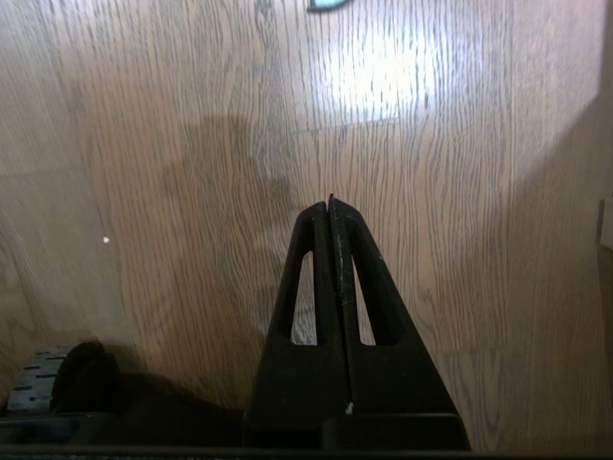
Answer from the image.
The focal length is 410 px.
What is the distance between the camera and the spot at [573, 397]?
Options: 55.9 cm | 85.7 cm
55.9 cm
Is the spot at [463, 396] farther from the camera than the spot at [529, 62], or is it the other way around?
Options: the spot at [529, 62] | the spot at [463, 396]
the spot at [463, 396]
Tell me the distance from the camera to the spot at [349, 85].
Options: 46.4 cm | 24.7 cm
46.4 cm
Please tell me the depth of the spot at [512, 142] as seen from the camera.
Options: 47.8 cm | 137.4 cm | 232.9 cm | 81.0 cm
47.8 cm
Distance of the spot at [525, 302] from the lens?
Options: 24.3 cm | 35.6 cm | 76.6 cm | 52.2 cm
52.2 cm
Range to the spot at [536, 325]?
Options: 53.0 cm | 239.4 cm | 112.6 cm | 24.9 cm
53.0 cm
